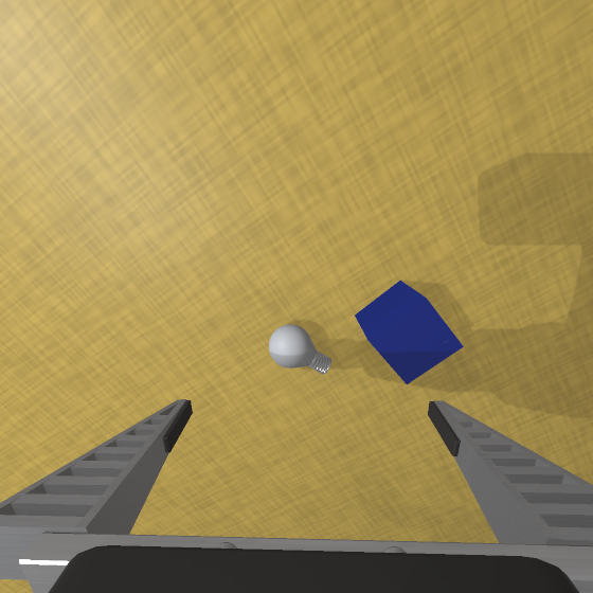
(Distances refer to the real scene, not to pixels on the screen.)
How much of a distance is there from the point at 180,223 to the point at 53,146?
77 millimetres

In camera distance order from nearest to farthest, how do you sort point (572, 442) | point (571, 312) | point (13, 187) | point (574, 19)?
point (574, 19) → point (13, 187) → point (571, 312) → point (572, 442)

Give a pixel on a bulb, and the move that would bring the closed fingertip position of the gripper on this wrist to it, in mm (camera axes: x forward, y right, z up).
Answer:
(297,349), offset (45, -5, 15)

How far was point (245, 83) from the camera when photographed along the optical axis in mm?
141

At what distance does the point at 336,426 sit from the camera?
20.8cm

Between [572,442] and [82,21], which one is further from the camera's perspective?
[572,442]

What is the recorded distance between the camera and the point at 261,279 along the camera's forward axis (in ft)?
0.568

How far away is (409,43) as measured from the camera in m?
0.136

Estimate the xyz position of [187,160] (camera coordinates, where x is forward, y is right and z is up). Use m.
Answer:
(0.152, -0.061, 0.076)

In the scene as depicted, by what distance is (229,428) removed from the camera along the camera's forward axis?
8.24 inches

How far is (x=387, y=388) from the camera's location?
0.198 meters

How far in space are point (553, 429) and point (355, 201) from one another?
0.232 metres

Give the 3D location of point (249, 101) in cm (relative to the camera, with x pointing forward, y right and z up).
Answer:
(14.4, -2.5, 10.3)

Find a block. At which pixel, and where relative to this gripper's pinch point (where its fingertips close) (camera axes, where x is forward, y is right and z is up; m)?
[407,331], offset (0.030, 0.054, 0.027)

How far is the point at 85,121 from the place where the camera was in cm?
14.7

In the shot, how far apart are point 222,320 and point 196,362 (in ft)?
0.127

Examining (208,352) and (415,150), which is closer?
(415,150)

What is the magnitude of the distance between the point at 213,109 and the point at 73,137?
7.9 centimetres

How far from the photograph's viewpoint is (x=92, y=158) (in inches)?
5.99
